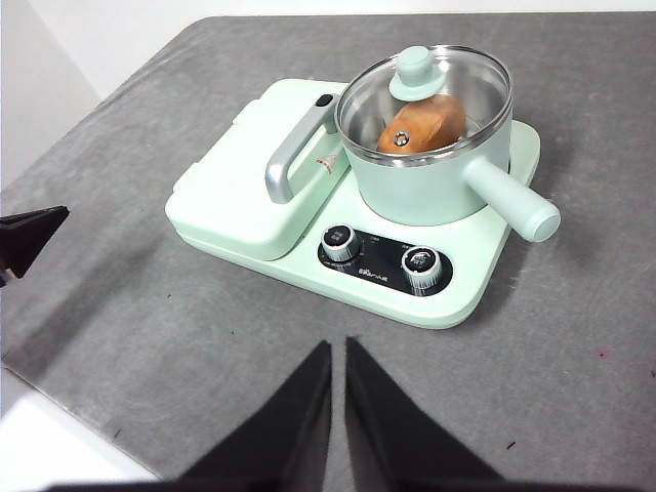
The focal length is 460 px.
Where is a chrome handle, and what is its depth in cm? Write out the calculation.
Pixel: (320, 115)
Opposite edges: (269, 195), (336, 94)
Size in the image = sqrt((336 - 269)^2 + (195 - 94)^2) = 121 px
Physical size: about 12.9 cm
Distance from the camera = focal length * physical size / size in the image = 460 * 12.9 / 121 = 49.0 cm
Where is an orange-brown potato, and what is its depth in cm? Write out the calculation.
Pixel: (434, 120)
Opposite edges: (379, 138), (464, 113)
Size in the image = sqrt((464 - 379)^2 + (138 - 113)^2) = 89 px
Physical size: about 7.9 cm
Distance from the camera = focal length * physical size / size in the image = 460 * 7.9 / 89 = 40.8 cm
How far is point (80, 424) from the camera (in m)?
0.47
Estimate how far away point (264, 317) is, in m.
0.49
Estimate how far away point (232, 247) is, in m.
0.48
